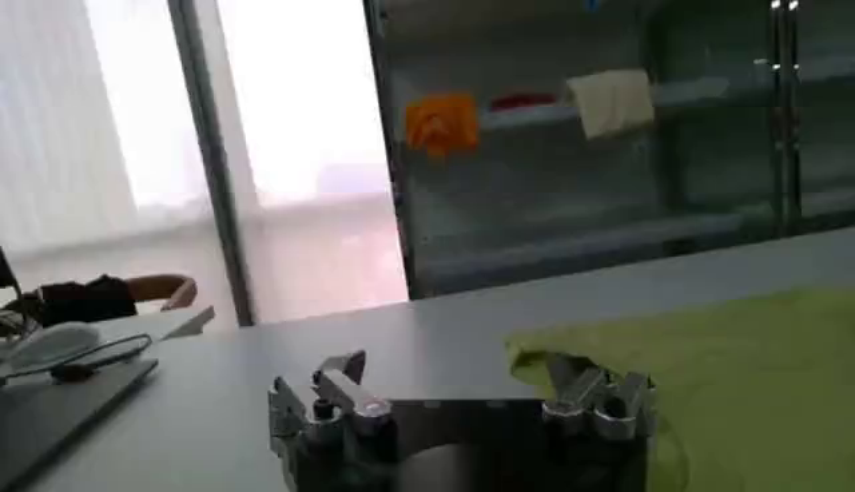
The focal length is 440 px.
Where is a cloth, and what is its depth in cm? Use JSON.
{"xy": [612, 99], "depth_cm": 111.9}
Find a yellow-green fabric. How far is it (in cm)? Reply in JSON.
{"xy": [746, 358], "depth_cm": 31.1}
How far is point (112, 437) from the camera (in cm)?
34.8
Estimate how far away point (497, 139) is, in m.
1.470
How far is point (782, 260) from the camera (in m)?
0.538
